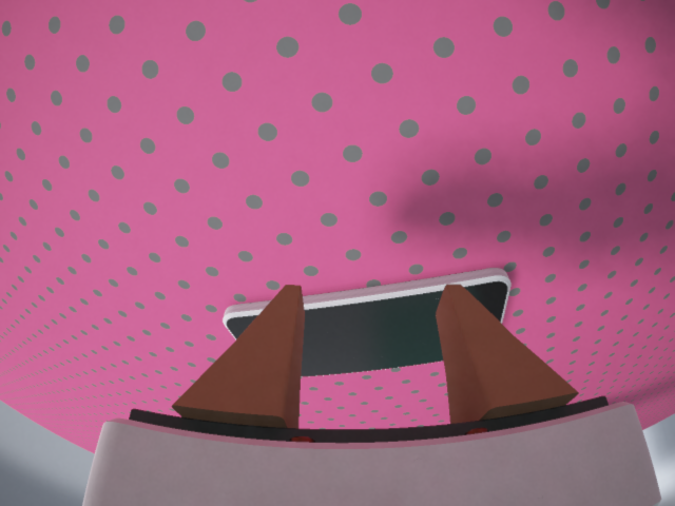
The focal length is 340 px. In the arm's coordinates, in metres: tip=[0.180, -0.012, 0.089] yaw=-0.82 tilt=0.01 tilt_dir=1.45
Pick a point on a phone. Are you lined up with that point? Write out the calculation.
Phone: at (378, 322)
Going straight down, the gripper lands at: (366, 221)
Gap right in the image ≈ 0.008 m
Gap up in the image ≈ -0.054 m
Image right, in the arm's axes = (cos(yaw), sin(yaw)) = (cos(-0.82), sin(-0.82)) = (0.682, -0.731)
Image up, in the arm's axes = (-sin(yaw), cos(yaw)) = (0.731, 0.682)
Move = gap right · image right + gap up · image up = 0.008 · (0.682, -0.731) + (-0.054) · (0.731, 0.682) = (-0.034, -0.043) m
Target = tip + move = (0.180, -0.012) + (-0.034, -0.043) = (0.146, -0.055) m
Length of the move = √((-0.034)² + (-0.043)²) = 0.055 m
Lined up (within 0.02 m)? 0.055 ≥ 0.02, so no
